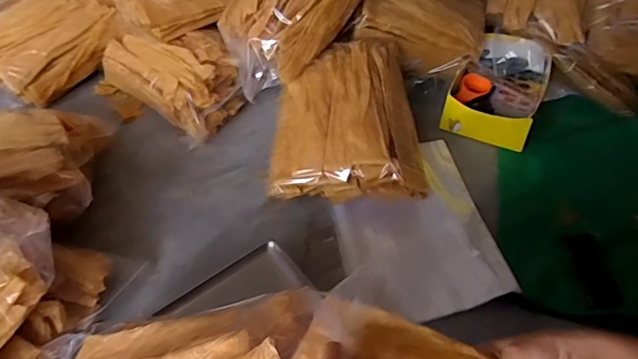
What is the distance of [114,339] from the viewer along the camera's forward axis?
689 millimetres

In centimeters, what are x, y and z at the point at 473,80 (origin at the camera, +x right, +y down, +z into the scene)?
(40.6, -26.0, 123.1)

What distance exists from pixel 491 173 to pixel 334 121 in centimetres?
40.6

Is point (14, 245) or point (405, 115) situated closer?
point (14, 245)

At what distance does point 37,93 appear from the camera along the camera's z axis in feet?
4.12

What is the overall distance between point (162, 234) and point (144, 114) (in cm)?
38.9

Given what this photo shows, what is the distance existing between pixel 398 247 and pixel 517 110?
1.925 ft

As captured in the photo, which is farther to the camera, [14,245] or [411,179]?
[411,179]

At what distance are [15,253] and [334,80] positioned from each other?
2.232ft

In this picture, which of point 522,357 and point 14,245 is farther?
point 14,245

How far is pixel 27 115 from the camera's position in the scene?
40.62 inches

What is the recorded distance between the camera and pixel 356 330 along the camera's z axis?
0.48 m

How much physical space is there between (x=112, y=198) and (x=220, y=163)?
24.9 cm

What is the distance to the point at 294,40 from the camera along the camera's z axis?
1.03m

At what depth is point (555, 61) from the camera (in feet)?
4.00

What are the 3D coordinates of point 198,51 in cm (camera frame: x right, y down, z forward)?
(-29.2, -31.0, 116.1)

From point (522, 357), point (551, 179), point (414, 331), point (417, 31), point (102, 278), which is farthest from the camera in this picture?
point (417, 31)

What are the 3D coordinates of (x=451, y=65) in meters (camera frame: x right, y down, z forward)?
(0.353, -0.303, 1.249)

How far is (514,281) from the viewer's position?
2.964ft

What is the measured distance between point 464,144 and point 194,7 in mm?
766

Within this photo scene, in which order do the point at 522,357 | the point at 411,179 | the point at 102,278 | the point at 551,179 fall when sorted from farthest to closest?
the point at 551,179 > the point at 411,179 > the point at 102,278 > the point at 522,357

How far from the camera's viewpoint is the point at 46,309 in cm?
82.2

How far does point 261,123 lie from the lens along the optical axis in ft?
3.83
